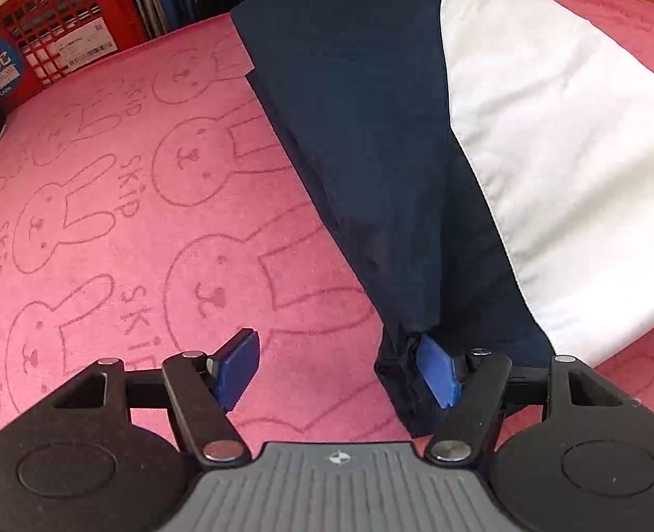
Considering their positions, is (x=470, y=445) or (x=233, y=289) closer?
(x=470, y=445)

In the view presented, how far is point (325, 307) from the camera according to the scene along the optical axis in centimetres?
18.5

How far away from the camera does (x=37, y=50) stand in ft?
0.835

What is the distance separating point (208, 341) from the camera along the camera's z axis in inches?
7.18

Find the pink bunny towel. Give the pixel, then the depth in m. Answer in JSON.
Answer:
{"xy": [133, 219], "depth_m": 0.217}

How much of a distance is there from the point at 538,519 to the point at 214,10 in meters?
0.416

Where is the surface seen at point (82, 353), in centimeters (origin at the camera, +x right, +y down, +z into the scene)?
(-13.8, 5.1, 18.3)

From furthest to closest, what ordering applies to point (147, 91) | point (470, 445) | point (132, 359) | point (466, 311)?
point (147, 91), point (132, 359), point (466, 311), point (470, 445)

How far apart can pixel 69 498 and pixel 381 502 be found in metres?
0.049

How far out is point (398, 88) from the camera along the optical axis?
175 mm

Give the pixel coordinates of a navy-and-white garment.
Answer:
(444,125)

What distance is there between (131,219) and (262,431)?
150 mm

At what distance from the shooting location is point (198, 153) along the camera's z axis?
0.235 m

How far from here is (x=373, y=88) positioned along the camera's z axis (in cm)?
17.6

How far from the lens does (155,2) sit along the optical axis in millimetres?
280

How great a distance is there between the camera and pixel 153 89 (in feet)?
0.896

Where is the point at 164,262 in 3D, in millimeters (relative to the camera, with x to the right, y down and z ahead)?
(-91, -1, 203)

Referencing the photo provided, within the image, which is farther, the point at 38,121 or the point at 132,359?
the point at 38,121

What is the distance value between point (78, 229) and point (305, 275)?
16.0cm
